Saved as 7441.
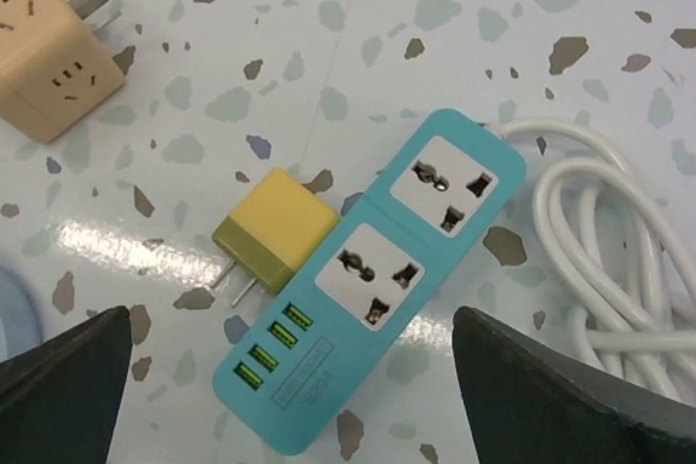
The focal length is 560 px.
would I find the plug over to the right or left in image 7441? Left.
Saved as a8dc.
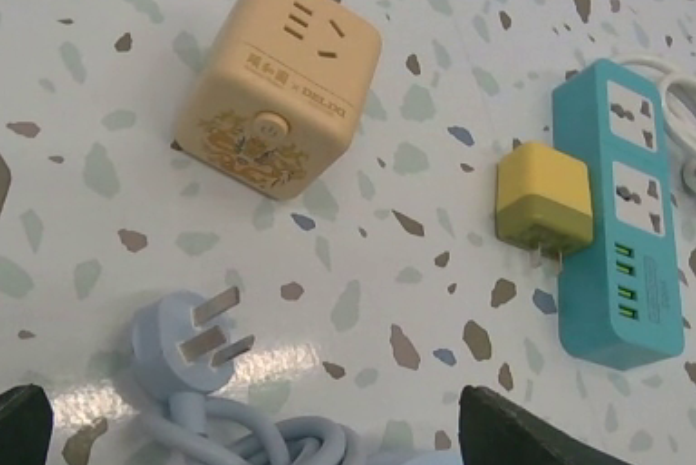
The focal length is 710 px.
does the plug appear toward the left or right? Right.
